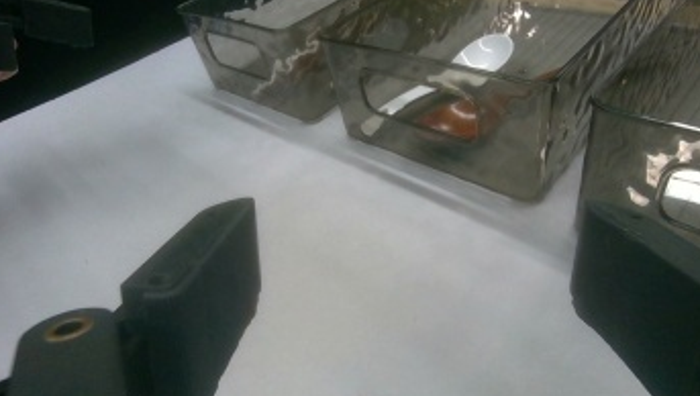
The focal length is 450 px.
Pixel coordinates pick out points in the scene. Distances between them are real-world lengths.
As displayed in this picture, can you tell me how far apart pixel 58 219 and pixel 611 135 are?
0.349m

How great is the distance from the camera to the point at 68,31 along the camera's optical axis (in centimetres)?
30.0

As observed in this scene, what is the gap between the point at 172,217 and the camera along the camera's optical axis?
299 mm

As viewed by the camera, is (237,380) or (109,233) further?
(109,233)

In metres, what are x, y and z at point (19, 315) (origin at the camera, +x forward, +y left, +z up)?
(0.263, 0.188, -0.067)

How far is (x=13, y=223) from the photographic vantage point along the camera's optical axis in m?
0.332

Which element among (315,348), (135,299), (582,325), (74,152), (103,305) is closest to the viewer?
(135,299)

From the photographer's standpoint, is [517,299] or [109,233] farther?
[109,233]

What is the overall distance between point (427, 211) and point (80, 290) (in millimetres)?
207

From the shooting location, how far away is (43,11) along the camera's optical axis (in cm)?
29.3

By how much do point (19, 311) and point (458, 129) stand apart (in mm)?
278

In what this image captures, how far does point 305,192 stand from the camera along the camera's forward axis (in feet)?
0.949

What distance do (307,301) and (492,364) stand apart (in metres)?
0.094

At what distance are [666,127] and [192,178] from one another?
28.8 centimetres

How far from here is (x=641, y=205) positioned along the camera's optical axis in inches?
7.11

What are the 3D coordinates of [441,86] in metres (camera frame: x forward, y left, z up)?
(0.227, -0.048, 0.058)

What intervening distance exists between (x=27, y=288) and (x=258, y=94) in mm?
211

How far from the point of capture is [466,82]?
0.215m

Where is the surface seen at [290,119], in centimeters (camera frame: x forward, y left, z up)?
(36.2, 4.7, 6.4)

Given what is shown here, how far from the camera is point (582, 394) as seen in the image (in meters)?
0.165

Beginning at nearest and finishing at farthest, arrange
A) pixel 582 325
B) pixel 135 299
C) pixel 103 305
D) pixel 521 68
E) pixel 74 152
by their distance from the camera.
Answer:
pixel 135 299 → pixel 582 325 → pixel 103 305 → pixel 521 68 → pixel 74 152

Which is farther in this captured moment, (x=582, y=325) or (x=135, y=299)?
(x=582, y=325)

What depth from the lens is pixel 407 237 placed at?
9.54 inches
